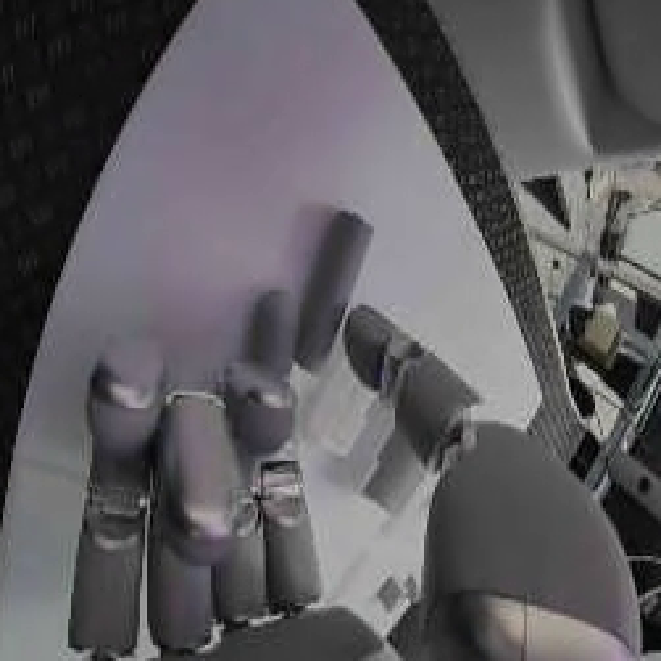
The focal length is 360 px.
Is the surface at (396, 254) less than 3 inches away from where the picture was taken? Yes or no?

no

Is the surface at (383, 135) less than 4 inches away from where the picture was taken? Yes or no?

no

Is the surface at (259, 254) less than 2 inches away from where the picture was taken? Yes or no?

no

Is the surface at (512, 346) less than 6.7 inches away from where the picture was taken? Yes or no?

no

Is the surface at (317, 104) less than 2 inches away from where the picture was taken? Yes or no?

no

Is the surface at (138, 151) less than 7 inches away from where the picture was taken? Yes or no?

yes

